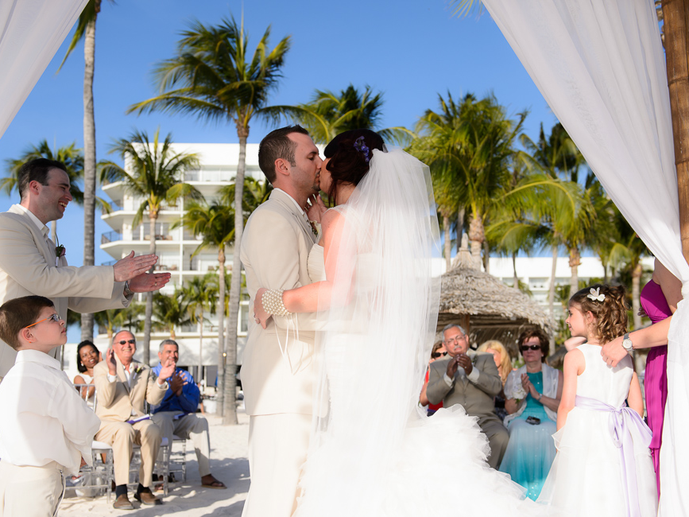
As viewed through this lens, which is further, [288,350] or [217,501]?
[217,501]

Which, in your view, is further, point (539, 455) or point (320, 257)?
point (539, 455)

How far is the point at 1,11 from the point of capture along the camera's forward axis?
9.33 feet

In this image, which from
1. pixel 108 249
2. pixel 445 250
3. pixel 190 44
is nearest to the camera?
pixel 190 44

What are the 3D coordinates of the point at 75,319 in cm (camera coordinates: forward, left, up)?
(5051, 2380, -537)

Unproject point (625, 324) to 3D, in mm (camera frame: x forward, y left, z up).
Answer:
(3707, -1811, -422)

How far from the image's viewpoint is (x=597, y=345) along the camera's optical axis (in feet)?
12.1

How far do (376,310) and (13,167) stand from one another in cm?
3350

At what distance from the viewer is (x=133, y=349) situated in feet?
22.3

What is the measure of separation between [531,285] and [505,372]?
5645 centimetres

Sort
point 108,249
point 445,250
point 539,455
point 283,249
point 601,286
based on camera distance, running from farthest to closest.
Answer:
point 108,249 > point 445,250 > point 539,455 > point 601,286 > point 283,249

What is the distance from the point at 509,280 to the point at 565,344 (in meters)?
60.5

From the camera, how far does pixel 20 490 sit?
288 cm

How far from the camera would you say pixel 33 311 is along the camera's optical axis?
3101 mm

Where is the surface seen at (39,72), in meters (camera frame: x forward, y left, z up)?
(2.95, 1.57, 0.96)

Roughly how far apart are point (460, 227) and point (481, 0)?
72.7 feet

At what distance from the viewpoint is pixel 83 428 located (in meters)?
3.08

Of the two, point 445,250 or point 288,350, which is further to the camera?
point 445,250

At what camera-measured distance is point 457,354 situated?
19.2 ft

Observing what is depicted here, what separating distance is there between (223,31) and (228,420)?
39.7ft

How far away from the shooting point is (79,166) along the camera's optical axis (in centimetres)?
3117

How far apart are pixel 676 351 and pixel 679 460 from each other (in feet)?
1.74

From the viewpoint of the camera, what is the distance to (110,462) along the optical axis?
6.33 meters
